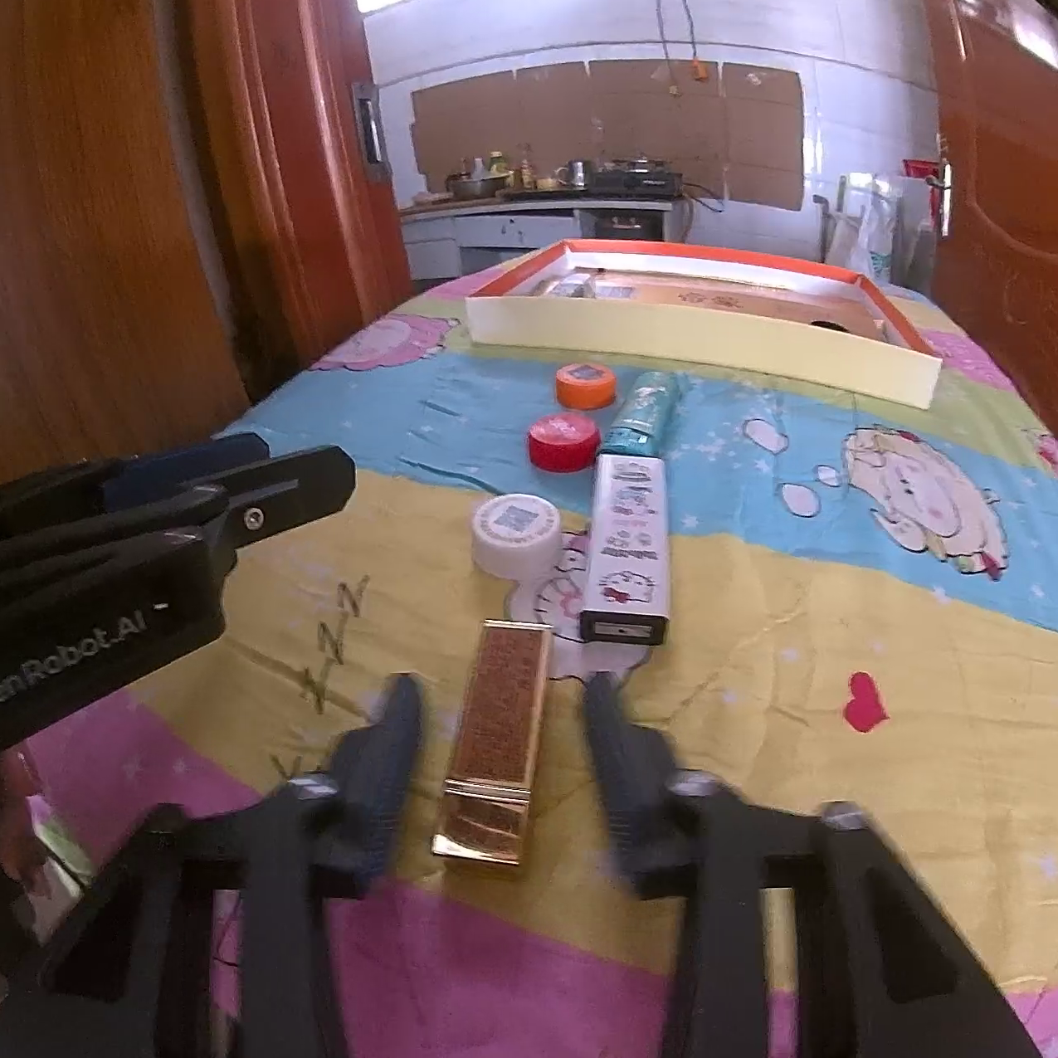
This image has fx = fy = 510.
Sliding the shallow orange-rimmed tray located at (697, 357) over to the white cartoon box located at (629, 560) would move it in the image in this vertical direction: down.
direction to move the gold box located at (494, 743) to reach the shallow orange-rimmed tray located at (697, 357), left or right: right
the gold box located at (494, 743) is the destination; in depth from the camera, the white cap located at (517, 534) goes closer
